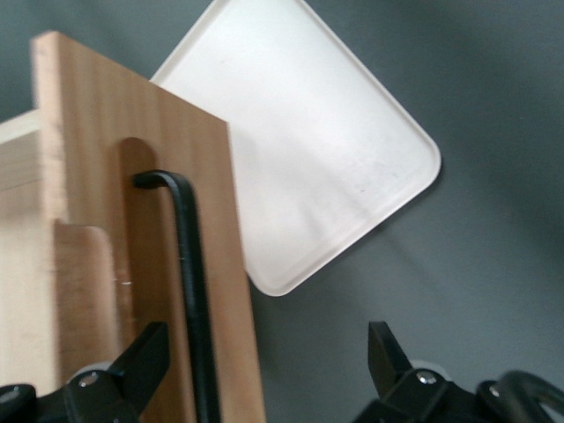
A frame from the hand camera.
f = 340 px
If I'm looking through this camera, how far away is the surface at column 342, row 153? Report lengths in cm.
40.5 centimetres
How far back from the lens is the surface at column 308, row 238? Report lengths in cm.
42.0 centimetres
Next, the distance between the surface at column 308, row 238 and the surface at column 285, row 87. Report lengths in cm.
19.5 centimetres
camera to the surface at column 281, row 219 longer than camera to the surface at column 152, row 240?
Yes
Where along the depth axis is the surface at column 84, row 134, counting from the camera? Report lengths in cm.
16.7 centimetres
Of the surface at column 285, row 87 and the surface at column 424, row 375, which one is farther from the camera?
The surface at column 285, row 87
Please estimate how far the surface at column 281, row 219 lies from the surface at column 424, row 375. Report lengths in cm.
34.4 centimetres
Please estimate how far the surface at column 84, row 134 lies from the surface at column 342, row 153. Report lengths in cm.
29.2 centimetres
